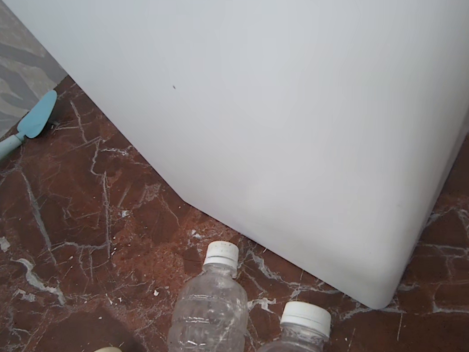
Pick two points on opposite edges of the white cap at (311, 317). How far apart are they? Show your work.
Real span ≈ 3.7 cm
Opposite edges: (283, 310), (330, 323)
Span in the image = √((330 - 283)² + (323 - 310)²) = 49 px
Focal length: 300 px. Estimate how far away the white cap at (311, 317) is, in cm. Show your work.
Distance from the camera = focal length × real span / span in the image = 300 × 3.7 / 49 = 22.7 cm
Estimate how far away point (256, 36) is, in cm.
8.7
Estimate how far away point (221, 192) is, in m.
0.241
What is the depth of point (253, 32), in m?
0.087
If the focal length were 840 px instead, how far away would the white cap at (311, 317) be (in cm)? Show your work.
Distance from the camera = focal length × real span / span in the image = 840 × 3.7 / 49 = 63.4 cm
